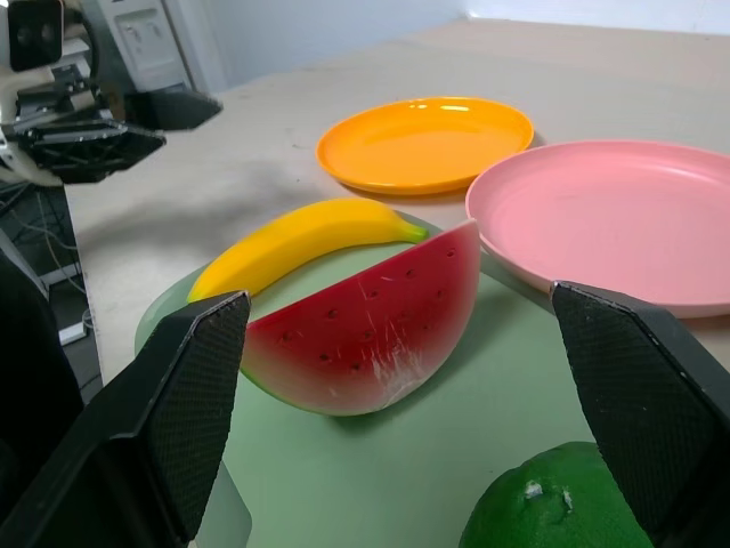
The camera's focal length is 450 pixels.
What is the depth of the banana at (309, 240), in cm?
29.3
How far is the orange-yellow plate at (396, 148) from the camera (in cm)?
39.6
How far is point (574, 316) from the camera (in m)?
0.09
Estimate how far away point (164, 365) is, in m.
0.07
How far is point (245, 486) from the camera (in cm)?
18.5
